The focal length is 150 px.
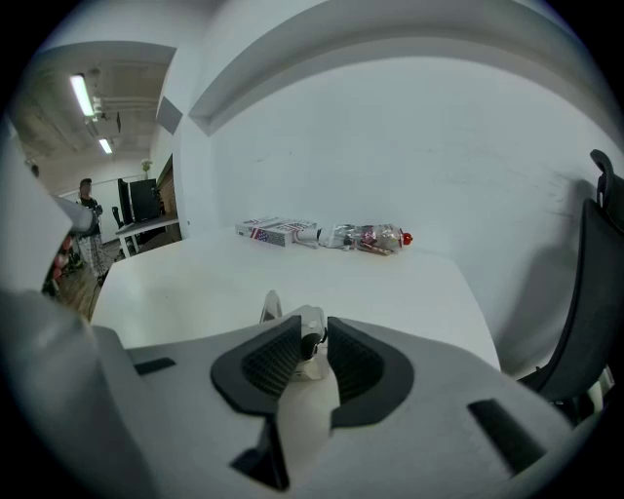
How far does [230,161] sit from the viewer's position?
0.678m

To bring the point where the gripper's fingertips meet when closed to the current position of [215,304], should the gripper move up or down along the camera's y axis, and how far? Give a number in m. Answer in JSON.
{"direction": "down", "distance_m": 0.031}

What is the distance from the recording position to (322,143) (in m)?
0.411

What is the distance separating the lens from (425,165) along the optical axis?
0.288 meters

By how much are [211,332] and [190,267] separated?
21.3 centimetres

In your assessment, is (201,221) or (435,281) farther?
(201,221)

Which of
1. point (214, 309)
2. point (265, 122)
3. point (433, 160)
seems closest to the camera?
point (214, 309)

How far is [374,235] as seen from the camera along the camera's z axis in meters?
0.334

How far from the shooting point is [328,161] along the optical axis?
421mm

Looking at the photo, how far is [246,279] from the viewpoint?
0.246 m

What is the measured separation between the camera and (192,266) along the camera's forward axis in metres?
0.275

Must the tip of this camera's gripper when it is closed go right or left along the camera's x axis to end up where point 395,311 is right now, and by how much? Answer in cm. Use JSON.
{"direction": "right", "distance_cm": 11.9}

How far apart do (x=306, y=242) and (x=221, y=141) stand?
33.36 inches

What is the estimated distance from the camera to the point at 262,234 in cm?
42.9

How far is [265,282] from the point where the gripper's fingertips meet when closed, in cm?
15.4

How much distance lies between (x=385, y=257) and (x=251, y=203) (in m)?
0.635

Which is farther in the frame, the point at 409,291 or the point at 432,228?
the point at 432,228

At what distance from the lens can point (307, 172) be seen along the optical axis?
1.545 feet

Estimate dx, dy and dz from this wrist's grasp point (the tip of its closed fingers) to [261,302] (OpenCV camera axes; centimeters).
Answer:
(-6.5, 2.7, 8.7)

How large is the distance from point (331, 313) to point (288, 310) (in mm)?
56

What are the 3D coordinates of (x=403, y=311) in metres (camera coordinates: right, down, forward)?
(0.123, 0.090, 0.172)

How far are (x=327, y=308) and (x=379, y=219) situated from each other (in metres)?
0.315

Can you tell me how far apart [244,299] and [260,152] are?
61.0 centimetres

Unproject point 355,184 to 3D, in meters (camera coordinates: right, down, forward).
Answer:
(0.124, -0.179, 0.403)

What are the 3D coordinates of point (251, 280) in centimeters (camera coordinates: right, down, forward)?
(-10.9, 6.1, 24.4)

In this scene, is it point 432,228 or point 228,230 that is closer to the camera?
point 432,228

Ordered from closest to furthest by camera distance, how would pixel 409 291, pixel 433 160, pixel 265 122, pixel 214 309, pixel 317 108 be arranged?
pixel 214 309 → pixel 409 291 → pixel 433 160 → pixel 317 108 → pixel 265 122
